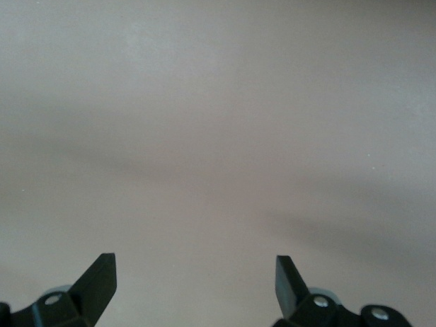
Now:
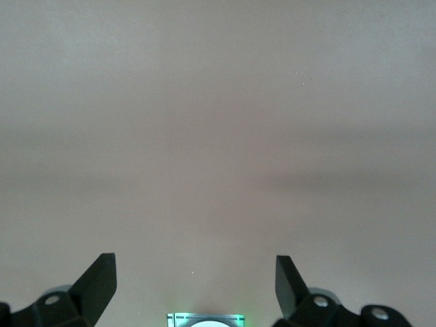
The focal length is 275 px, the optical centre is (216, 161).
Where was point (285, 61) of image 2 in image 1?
[360, 140]
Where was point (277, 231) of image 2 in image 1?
hidden
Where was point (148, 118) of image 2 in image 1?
[196, 160]
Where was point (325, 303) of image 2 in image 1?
on the gripper
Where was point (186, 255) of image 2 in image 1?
[193, 312]
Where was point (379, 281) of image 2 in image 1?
out of view
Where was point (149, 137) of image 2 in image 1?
[192, 179]
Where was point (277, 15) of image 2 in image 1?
[365, 90]
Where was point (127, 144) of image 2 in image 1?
[167, 179]
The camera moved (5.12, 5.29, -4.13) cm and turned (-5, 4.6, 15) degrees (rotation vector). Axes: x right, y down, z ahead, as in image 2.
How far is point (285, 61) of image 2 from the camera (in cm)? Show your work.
In image 1: (360, 140)
Lens distortion: small
Corrected for the turn = (360, 140) rotated by (5, -4.6, -15) degrees = (322, 84)
Parallax in x = 322 - 285 = 37 px
Pixels from centre = 322 - 216 = 106 px
Depth = (focal length × move right - pixels from centre × move ahead) / parallax = (275 × 5.12 - 106 × (-4.13)) / 37 = (1408 - (-437.78)) / 37 = 1845.78 / 37 = 49.9 cm
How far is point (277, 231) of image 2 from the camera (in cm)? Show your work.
In image 1: hidden, so can't triangulate
Estimated depth ≈ 59.5 cm
